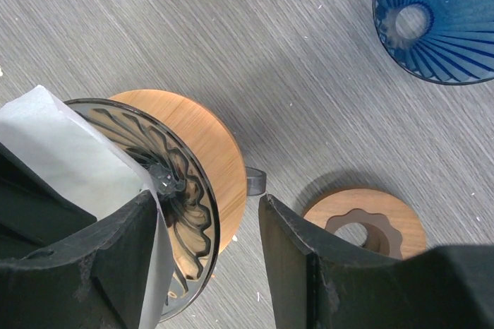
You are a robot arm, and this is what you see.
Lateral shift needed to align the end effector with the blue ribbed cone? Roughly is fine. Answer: right by 16 centimeters
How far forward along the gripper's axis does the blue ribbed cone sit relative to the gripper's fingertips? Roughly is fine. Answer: 9 centimeters
